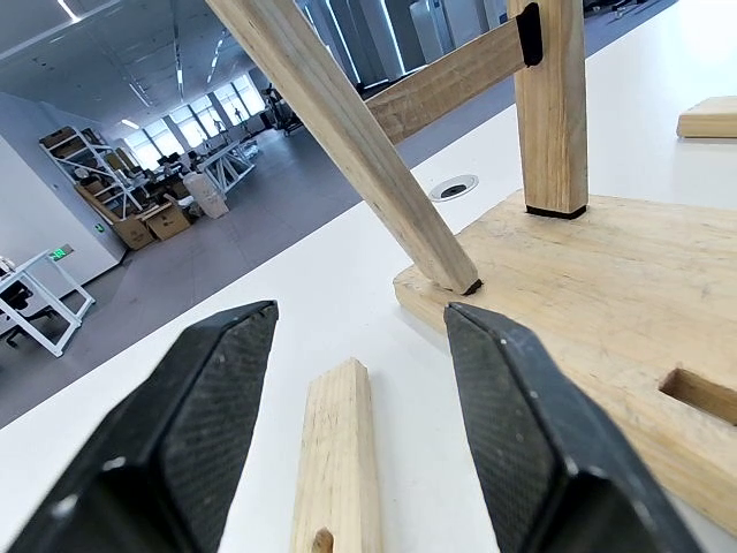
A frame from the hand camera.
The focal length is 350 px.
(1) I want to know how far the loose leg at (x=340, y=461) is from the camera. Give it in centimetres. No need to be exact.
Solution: Approx. 16 centimetres
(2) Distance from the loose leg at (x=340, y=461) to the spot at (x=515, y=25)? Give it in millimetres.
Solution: Approx. 240 millimetres
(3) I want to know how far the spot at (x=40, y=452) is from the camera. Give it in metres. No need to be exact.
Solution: Approx. 0.33 metres
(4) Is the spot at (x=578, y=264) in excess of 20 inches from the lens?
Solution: Nope
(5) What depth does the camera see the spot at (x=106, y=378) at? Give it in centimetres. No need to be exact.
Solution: Approx. 39 centimetres
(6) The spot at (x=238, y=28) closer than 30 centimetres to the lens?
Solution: Yep
